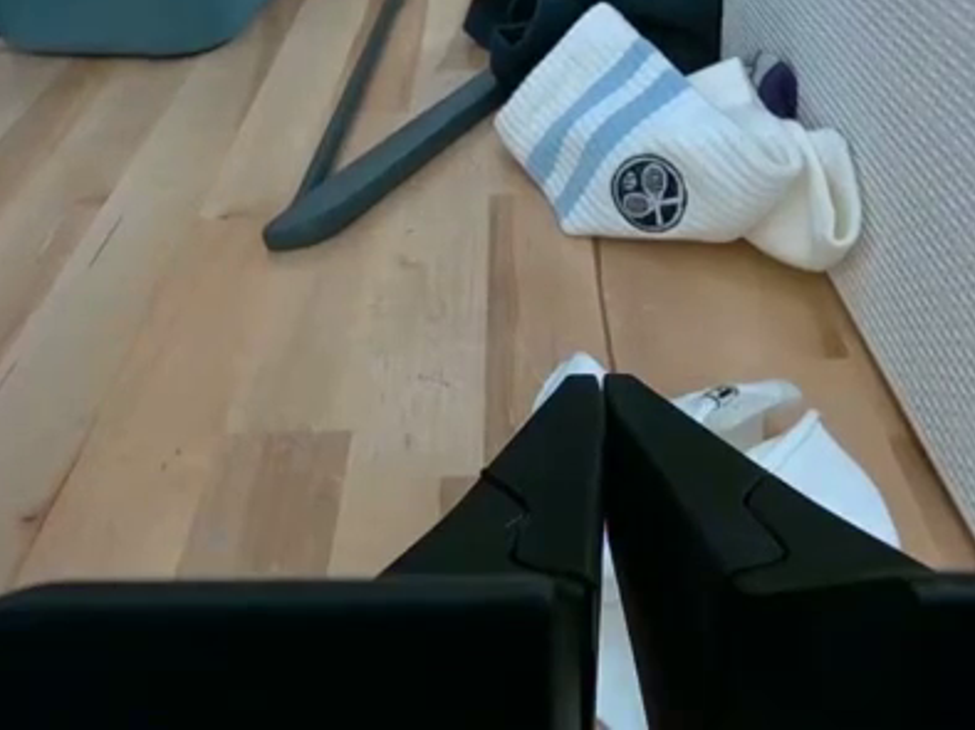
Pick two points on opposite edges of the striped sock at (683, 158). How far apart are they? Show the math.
Actual size ~ 8.2 cm
Edge pixels: (650, 239), (725, 61)
Size in the image = sqrt((725 - 650)**2 + (239 - 61)**2) = 193 px
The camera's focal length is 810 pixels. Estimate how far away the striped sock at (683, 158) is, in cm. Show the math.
Depth = focal length * actual size / size in the image = 810 * 8.2 / 193 = 34.4 cm
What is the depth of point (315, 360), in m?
0.297
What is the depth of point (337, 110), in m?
0.435
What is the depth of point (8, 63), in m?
0.491
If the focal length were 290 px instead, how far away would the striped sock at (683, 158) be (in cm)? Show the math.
Depth = focal length * actual size / size in the image = 290 * 8.2 / 193 = 12.3 cm
